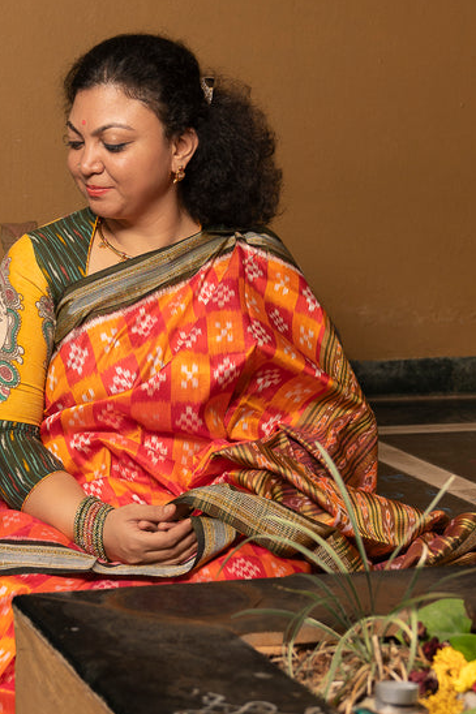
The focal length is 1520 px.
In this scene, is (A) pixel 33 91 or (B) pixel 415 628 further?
(A) pixel 33 91

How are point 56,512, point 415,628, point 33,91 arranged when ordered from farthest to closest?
1. point 33,91
2. point 56,512
3. point 415,628

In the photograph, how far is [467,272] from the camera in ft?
16.5

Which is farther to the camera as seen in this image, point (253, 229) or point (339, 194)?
point (339, 194)

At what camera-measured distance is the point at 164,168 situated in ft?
8.42

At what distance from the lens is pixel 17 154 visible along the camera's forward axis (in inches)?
168

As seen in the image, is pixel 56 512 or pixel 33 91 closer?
pixel 56 512

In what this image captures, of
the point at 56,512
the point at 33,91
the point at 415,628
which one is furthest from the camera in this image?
the point at 33,91

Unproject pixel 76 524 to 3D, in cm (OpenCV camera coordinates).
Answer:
(-25, 26, 236)

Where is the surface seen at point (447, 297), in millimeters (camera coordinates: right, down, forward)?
(695, -196, 5012)

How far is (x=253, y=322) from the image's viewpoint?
103 inches

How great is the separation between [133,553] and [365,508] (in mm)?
419

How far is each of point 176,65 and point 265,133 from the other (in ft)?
0.82

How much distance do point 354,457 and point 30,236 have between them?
0.69 meters

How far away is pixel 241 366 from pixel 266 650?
3.44 ft

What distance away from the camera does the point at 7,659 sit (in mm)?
2133

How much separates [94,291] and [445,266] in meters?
2.64

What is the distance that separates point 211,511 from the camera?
7.79 feet

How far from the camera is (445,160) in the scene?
493cm

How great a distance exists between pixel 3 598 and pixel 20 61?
2.35 m

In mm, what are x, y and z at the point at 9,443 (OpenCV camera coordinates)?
(-368, 140, 2464)

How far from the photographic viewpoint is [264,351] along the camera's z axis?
8.48 feet

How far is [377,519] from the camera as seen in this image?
8.20 feet
